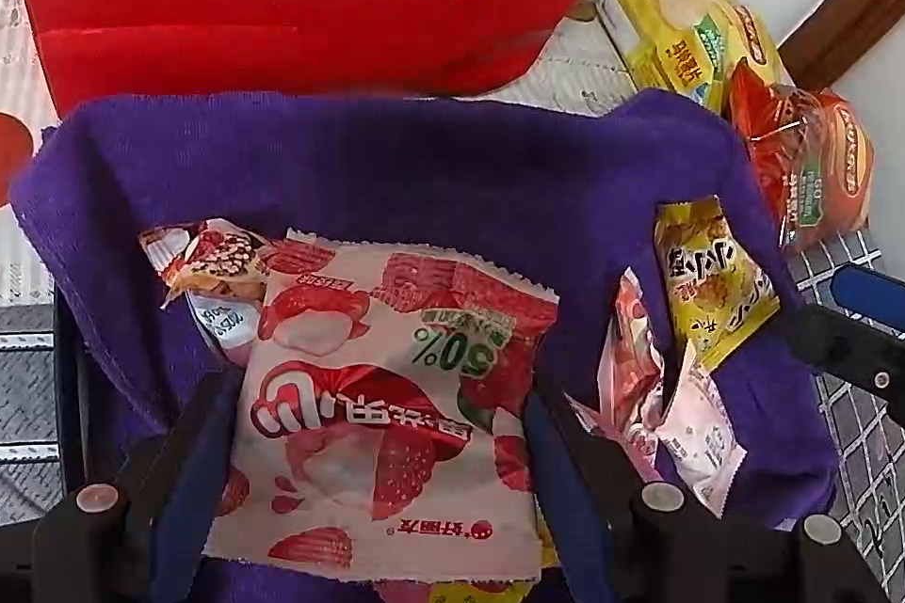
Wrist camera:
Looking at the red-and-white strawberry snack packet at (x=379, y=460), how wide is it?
2.2 inches

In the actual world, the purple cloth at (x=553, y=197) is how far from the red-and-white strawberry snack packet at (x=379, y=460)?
7.4 inches

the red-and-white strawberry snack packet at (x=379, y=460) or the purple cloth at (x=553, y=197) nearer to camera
the red-and-white strawberry snack packet

